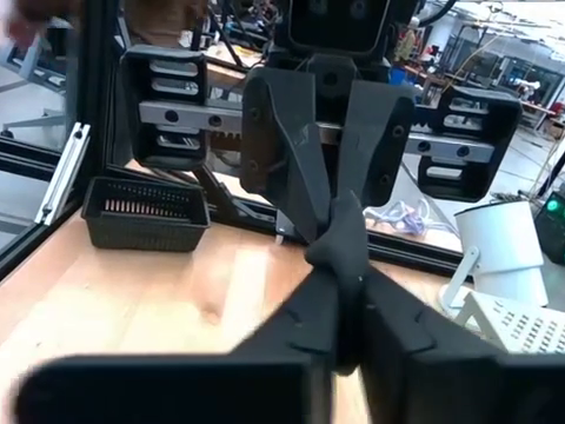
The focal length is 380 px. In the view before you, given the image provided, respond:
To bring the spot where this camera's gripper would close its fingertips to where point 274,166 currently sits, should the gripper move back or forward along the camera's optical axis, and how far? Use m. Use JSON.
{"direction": "forward", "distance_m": 0.065}

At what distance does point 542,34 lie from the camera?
13.283 feet

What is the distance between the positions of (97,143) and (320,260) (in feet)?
1.880

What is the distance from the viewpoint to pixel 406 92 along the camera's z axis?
6.29 inches

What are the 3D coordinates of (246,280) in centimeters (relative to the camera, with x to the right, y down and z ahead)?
(-4.8, 9.4, 52.9)

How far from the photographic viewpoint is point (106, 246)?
0.509 meters

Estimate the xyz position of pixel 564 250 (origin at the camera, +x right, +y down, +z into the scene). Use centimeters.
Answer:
(230.0, 31.3, 294.9)

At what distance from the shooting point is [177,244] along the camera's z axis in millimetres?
528

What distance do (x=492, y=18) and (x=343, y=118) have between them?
5.123m

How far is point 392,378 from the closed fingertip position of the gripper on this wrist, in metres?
0.045

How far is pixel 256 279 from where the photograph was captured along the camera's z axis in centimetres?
53.7

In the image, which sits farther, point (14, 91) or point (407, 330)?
point (14, 91)

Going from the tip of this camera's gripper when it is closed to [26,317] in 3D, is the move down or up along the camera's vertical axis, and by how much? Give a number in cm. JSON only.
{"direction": "down", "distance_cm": 8.6}

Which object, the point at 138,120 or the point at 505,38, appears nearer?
the point at 138,120

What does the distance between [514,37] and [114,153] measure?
496.3 centimetres

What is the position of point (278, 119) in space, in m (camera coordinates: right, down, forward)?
(-0.001, -0.037, 0.152)

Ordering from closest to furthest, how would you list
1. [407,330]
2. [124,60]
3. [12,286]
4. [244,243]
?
[407,330] < [124,60] < [12,286] < [244,243]

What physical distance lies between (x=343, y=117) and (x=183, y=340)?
12.75 inches

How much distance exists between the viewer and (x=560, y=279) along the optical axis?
2.699 metres

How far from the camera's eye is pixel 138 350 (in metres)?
0.392

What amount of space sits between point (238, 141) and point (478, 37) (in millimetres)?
5083

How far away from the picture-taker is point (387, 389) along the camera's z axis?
0.067 m

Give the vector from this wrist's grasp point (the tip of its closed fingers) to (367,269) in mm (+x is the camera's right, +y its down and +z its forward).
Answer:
(3, -4, -13)

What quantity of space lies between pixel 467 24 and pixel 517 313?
492.6cm

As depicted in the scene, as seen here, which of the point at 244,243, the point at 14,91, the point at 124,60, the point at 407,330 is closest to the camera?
the point at 407,330

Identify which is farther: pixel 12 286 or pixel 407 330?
pixel 12 286

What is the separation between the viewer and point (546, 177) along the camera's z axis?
3.585 m
